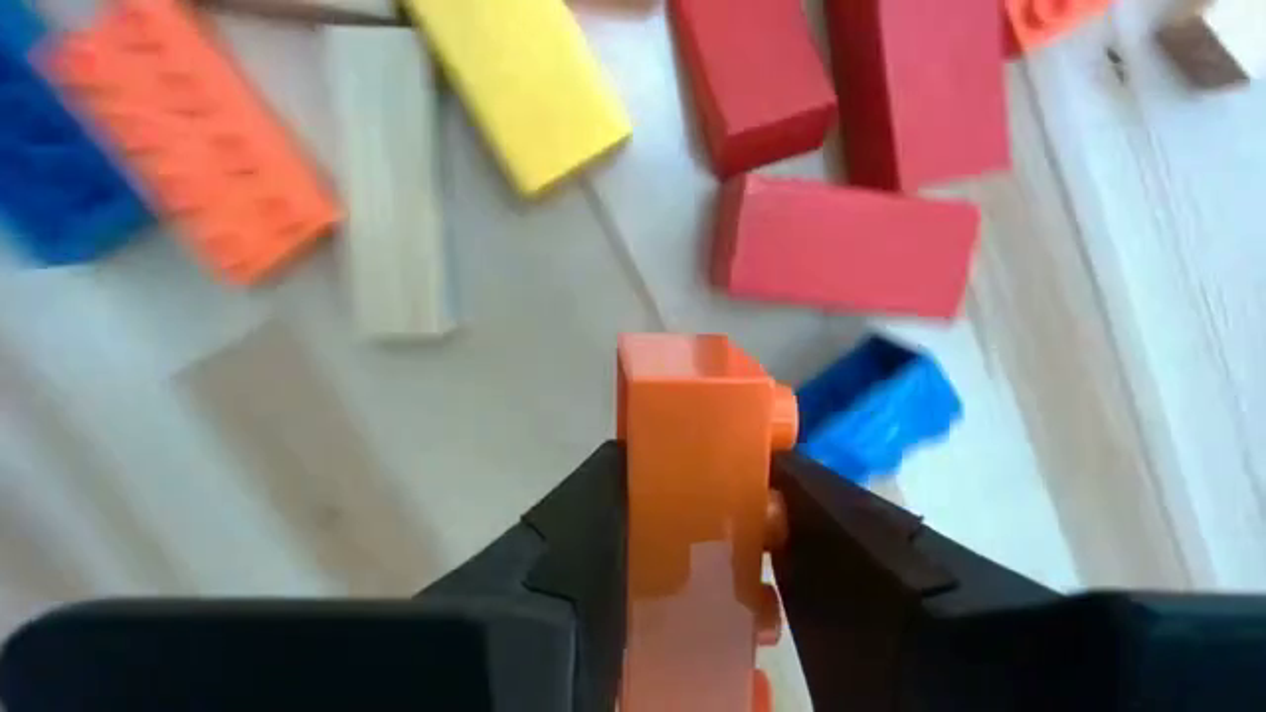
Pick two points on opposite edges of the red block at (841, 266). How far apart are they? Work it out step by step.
True size ≈ 2.9 cm
Endpoints: (836, 310), (852, 188)
Apparent size = sqrt((852 - 836)^2 + (310 - 188)^2) = 123 px
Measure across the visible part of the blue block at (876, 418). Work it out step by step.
True size ≈ 3.2 cm
Endpoints: (837, 363), (903, 457)
Apparent size = sqrt((903 - 837)^2 + (457 - 363)^2) = 115 px
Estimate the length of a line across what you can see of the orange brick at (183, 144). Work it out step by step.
True size ≈ 3.3 cm
Endpoints: (140, 179), (252, 91)
Apparent size = sqrt((252 - 140)^2 + (179 - 91)^2) = 142 px
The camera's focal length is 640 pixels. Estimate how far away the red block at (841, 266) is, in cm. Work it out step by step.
Depth = focal length * true size / apparent size = 640 * 2.9 / 123 = 15.1 cm
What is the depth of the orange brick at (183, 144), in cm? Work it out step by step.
Depth = focal length * true size / apparent size = 640 * 3.3 / 142 = 14.9 cm
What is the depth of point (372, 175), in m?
0.154
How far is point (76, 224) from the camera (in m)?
0.147
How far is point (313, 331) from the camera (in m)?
0.176
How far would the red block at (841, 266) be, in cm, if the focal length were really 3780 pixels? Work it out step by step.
Depth = focal length * true size / apparent size = 3780 * 2.9 / 123 = 89.1 cm
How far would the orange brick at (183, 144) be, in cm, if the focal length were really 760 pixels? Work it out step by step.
Depth = focal length * true size / apparent size = 760 * 3.3 / 142 = 17.7 cm
